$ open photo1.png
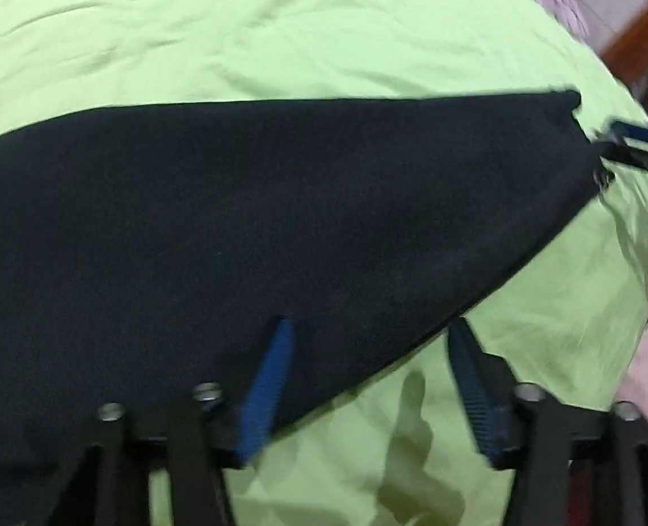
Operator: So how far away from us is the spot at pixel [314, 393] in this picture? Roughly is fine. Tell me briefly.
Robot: It's 13 centimeters away.
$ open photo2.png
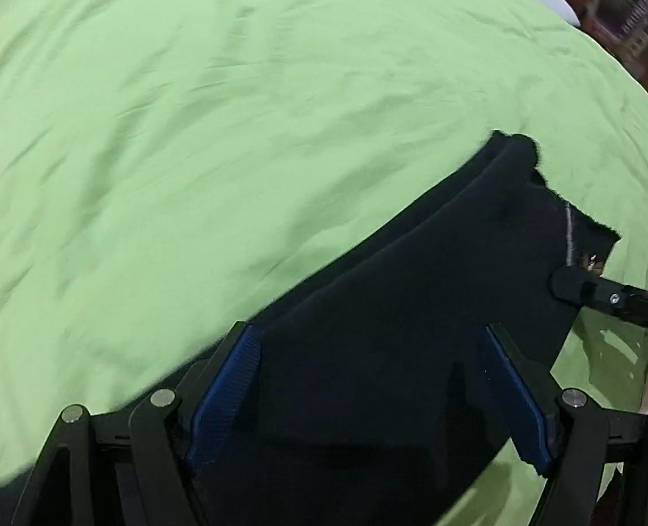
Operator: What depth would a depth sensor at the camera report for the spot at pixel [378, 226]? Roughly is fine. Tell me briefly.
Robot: The spot at pixel [378, 226] sits about 17 centimeters away.
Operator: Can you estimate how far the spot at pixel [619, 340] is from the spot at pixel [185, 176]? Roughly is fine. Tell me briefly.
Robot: Around 29 centimeters.
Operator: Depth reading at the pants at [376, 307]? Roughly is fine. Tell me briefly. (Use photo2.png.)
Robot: I'd estimate 15 centimeters.
